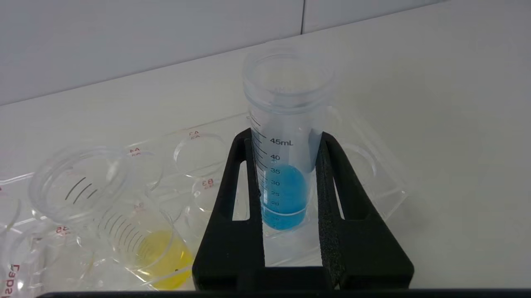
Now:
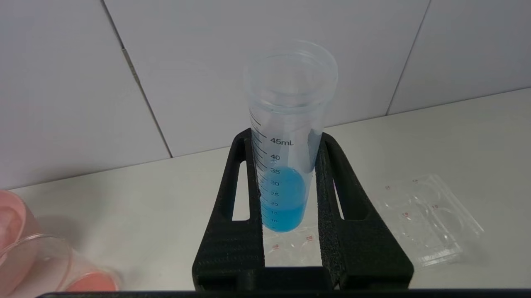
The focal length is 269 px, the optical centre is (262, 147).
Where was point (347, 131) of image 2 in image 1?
[246, 56]
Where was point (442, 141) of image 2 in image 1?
[381, 60]
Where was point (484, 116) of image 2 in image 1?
[440, 27]
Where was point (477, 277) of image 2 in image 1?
[420, 259]
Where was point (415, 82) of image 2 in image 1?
out of view
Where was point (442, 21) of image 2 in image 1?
out of view
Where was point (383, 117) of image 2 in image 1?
[302, 35]
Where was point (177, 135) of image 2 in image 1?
out of view
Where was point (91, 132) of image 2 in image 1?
out of view
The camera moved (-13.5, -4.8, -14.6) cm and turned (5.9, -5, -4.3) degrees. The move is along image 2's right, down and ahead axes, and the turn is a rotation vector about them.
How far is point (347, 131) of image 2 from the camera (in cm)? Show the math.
Match in image 1: (246, 56)
Lens distortion: small
With the camera's turn undone = (246, 56) rotated by (-5.9, 5, 4.3) degrees = (275, 86)
Shift in x = 275 - 347 = -72 px
Pixels from centre = 275 - 262 = 13 px
Depth = (focal length * move right - pixels from centre * move ahead) / shift = (269 * (-13.5) - 13 * (-14.6)) / (-72) = (-3631.5 - (-189.8)) / (-72) = -3441.7 / (-72) = 47.8 cm
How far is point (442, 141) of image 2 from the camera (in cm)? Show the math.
Match in image 1: (381, 60)
Lens distortion: small
With the camera's turn undone = (381, 60) rotated by (-5.9, 5, 4.3) degrees = (412, 97)
Shift in y = 97 - 141 = -44 px
Pixels from centre = 97 - 147 = -50 px
Depth = (focal length * move down - pixels from centre * move ahead) / shift = (269 * (-4.8) - (-50) * (-14.6)) / (-44) = (-1291.2 - 730) / (-44) = -2021.2 / (-44) = 45.9 cm
